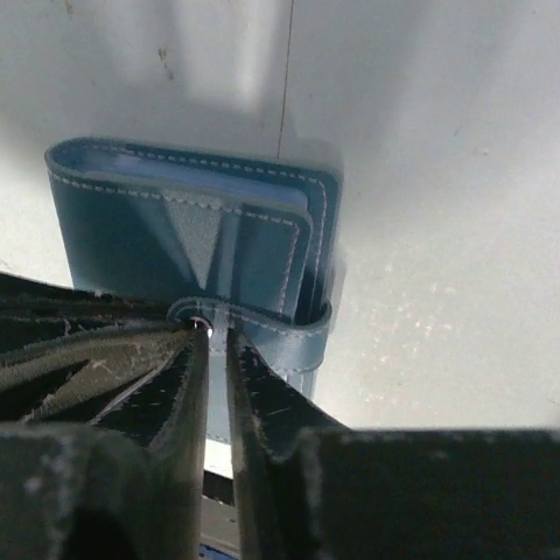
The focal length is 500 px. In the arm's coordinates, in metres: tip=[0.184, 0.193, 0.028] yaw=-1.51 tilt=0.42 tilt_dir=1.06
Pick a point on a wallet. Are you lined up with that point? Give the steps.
Wallet: pixel (197, 228)
Spot straight below the gripper: (215, 339)
Offset right in the picture ≈ -0.005 m
Offset up in the picture ≈ 0.037 m
Picture right, in the arm's axes = (cos(yaw), sin(yaw)) = (cos(-1.51), sin(-1.51)) = (0.061, -0.998)
Picture up, in the arm's axes = (-sin(yaw), cos(yaw)) = (0.998, 0.061)
Move = offset right * picture right + offset up * picture up = -0.005 * (0.061, -0.998) + 0.037 * (0.998, 0.061) = (0.037, 0.007) m
Target = tip + move = (0.184, 0.193) + (0.037, 0.007) = (0.221, 0.200) m
Length of the move = sqrt(0.037^2 + 0.007^2) = 0.038 m
Lined up (within 0.02 m)? 0.038 >= 0.02, so no
